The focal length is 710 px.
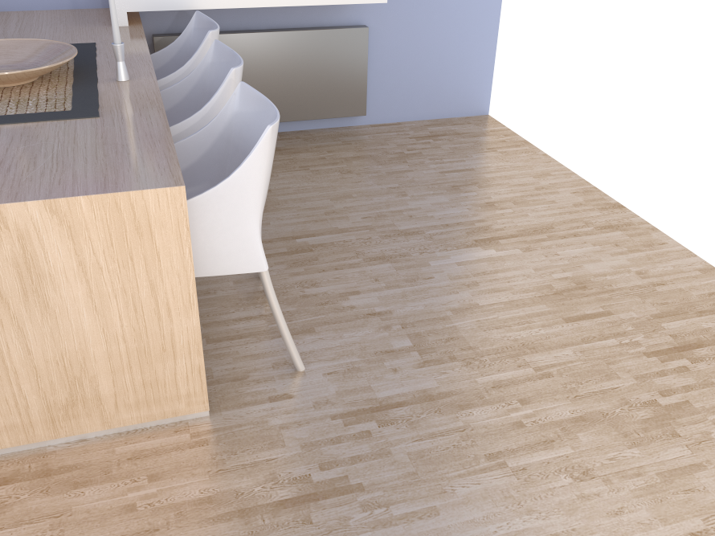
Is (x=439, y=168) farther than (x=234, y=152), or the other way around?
(x=439, y=168)

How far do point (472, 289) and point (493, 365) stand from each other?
1.51ft

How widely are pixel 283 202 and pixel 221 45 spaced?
85 cm

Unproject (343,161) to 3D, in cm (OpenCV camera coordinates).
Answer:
(-7, -57, 379)

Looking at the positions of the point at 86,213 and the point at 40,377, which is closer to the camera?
the point at 86,213

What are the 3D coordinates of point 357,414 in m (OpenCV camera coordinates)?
(0.00, 0.43, 2.07)

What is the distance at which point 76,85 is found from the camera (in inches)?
93.7

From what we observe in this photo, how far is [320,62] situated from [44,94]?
1.94 meters

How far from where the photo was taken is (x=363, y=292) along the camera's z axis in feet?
8.71

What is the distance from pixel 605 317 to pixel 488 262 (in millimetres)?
525

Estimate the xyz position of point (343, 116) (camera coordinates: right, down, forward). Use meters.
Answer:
(-0.08, -0.88, 4.16)

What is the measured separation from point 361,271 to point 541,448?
3.53 ft

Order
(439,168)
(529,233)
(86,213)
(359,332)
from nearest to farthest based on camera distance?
(86,213) → (359,332) → (529,233) → (439,168)

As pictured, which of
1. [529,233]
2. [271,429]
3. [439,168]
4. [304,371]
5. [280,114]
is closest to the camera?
[271,429]

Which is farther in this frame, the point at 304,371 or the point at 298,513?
the point at 304,371

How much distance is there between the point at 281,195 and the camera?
3.39 m

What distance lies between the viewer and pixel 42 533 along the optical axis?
168cm

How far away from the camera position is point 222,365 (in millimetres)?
2255

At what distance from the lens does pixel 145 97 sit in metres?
2.29

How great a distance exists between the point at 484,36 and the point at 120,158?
300 centimetres

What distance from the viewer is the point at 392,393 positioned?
216 cm

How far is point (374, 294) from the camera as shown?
8.67 ft

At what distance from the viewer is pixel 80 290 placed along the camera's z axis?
1.74 m
